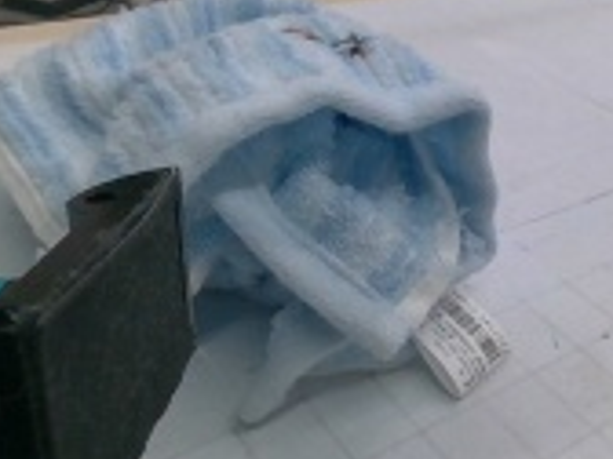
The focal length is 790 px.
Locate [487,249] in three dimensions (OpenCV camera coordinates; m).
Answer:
(0.052, 0.006, 0.224)

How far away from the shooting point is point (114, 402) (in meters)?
0.083

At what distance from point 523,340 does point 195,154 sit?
0.112 m

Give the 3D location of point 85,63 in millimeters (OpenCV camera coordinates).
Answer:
(-69, -53, 259)

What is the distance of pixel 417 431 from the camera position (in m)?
0.201

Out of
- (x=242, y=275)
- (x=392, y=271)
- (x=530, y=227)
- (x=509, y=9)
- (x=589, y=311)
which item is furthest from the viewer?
(x=509, y=9)

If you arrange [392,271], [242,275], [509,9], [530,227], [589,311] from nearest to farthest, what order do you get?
[392,271], [242,275], [589,311], [530,227], [509,9]

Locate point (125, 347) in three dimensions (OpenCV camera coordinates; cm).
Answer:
(-1.8, 1.2, 8.6)

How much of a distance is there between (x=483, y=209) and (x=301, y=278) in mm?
62

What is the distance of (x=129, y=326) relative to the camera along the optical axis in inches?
3.40

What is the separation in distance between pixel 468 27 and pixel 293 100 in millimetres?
298

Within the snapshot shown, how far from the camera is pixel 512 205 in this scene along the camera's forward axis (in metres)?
0.292

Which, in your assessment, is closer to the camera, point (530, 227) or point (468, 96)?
point (468, 96)

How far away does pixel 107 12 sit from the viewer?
7.164ft

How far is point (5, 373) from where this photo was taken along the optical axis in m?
0.069

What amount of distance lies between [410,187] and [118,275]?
0.136m

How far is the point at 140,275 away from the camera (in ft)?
0.292

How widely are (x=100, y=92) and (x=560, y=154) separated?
0.187m

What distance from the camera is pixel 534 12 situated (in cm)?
48.2

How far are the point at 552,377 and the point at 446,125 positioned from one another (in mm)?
77

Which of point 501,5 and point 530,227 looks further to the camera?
point 501,5

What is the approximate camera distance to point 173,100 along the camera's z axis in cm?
19.8

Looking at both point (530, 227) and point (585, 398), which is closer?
point (585, 398)
